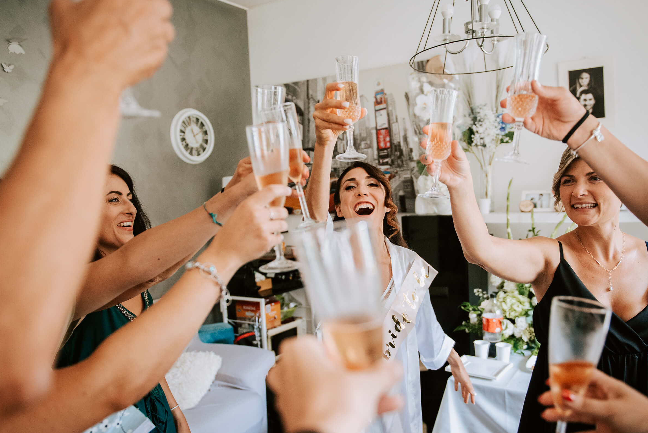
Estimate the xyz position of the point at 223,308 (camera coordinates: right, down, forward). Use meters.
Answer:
(-0.91, 0.84, 4.12)

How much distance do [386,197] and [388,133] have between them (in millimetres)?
1588

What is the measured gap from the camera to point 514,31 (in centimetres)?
340

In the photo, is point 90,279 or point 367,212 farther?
point 367,212

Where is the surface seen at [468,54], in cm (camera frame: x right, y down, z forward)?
(68, -76, 207)

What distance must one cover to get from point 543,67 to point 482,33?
6.38 feet

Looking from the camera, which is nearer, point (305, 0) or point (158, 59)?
point (158, 59)

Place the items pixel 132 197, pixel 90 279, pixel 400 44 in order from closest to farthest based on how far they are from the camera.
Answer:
1. pixel 90 279
2. pixel 132 197
3. pixel 400 44

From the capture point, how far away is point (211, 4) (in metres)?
4.49

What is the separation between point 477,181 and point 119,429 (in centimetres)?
297

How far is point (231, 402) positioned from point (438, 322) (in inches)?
58.4

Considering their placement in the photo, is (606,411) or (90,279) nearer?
(606,411)

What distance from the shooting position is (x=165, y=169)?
4.10 m

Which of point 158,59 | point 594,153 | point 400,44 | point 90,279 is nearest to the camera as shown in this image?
point 158,59

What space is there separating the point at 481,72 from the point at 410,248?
1.82m

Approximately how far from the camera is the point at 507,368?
2.31 meters

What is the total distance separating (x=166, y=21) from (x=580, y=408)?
34.4 inches

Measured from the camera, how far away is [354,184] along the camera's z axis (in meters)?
2.39

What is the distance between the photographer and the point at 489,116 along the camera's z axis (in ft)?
10.4

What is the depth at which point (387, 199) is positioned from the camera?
8.34ft

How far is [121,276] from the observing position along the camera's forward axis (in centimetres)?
125

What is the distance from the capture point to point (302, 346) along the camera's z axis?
58 centimetres

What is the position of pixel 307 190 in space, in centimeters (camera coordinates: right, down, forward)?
(-7, -10, 187)
